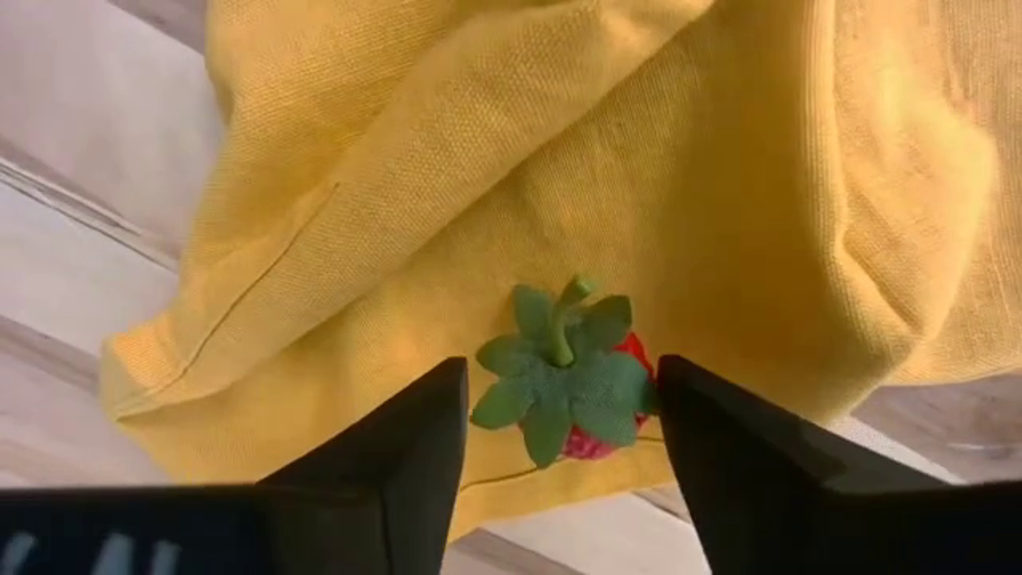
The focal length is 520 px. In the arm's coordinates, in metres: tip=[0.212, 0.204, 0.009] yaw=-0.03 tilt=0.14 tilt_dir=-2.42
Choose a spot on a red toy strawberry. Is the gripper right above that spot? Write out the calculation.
Red toy strawberry: pixel (572, 390)
Going straight down, the gripper lands at: (569, 376)
Error right in the image ≈ 0.001 m
Error up in the image ≈ -0.001 m
Image right, in the arm's axes = (cos(yaw), sin(yaw)) = (cos(-0.03), sin(-0.03)) = (1.000, -0.030)
Image up, in the arm's axes = (-sin(yaw), cos(yaw)) = (0.030, 1.000)
Move = error right · image right + error up · image up = 0.001 · (1.000, -0.030) + (-0.001) · (0.030, 1.000) = (0.001, -0.001) m
New position = tip + move = (0.212, 0.204) + (0.001, -0.001) = (0.213, 0.203) m
Distance to move = √(0.001² + (-0.001)²) = 0.001 m
Lined up (within 0.02 m)? 0.001 < 0.02, so yes
